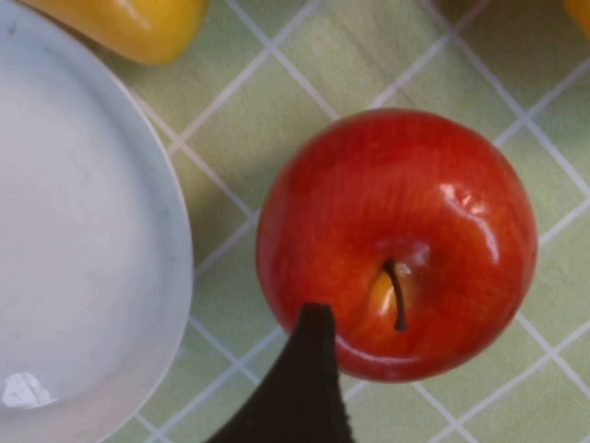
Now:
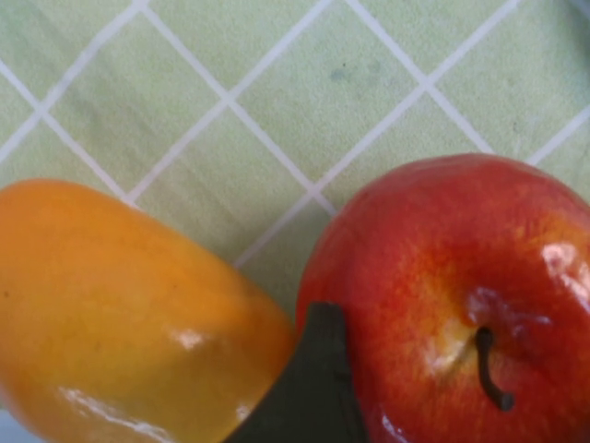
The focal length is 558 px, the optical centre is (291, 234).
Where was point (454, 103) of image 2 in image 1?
out of view
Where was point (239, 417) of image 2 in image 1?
on the gripper
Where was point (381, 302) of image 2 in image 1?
moved
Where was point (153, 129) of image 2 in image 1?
out of view
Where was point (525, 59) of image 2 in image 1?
out of view
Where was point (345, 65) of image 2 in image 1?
out of view
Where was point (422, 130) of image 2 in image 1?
out of view
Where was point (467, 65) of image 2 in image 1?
out of view
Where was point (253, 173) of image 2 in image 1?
out of view
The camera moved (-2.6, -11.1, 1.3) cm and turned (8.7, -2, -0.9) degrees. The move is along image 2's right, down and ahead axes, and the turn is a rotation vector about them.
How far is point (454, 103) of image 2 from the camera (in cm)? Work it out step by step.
Match in image 1: out of view, so can't triangulate
Depth by eye ≈ 17.4 cm
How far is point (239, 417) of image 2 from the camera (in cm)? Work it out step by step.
Match in image 1: it moves with the camera, so can't triangulate
Depth by eye ≈ 6.7 cm
